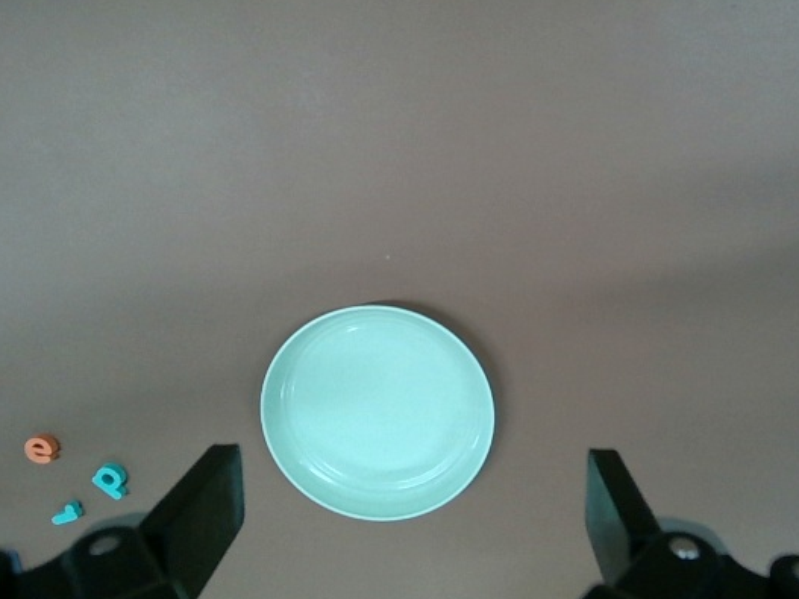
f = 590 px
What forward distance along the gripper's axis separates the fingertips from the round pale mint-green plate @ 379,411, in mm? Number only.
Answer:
338
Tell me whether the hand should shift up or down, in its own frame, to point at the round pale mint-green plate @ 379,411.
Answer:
down
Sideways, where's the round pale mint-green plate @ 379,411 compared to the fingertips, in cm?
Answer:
5 left
